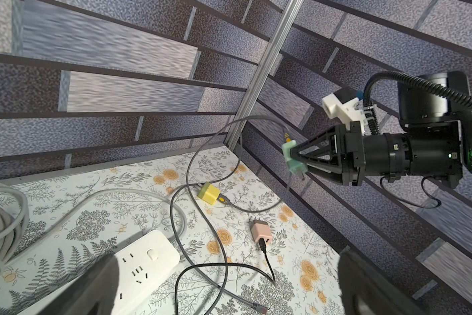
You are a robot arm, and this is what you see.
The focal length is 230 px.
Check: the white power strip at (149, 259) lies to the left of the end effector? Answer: Yes
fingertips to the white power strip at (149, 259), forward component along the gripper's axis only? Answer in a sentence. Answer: Looking down the gripper's axis, the fingertips are behind the white power strip at (149, 259) by 17.9 centimetres.
